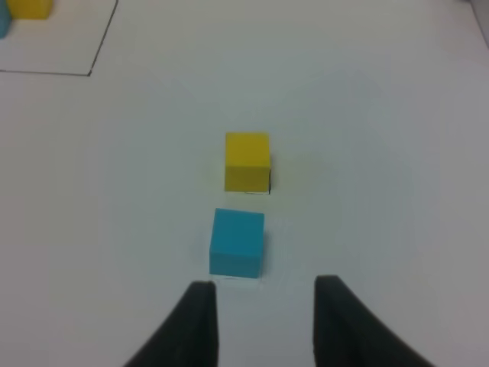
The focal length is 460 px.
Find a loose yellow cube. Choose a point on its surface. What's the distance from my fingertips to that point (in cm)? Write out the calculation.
Where the fingertips would meet: at (255, 300), depth ≈ 12.0 cm
Loose yellow cube: at (246, 160), depth ≈ 41.4 cm
Forward = object depth - fingertip depth = 41.4 - 12.0 = 29.4 cm
Right of the fingertips ≈ -0.2 cm
Down from the fingertips ≈ -5.1 cm
Distance = √(forward² + right² + down²) = √(29.4² + (-0.2)² + (-5.1)²) = 29.8 cm
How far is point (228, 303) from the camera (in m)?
0.369
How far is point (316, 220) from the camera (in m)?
0.426
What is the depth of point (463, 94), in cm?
55.2
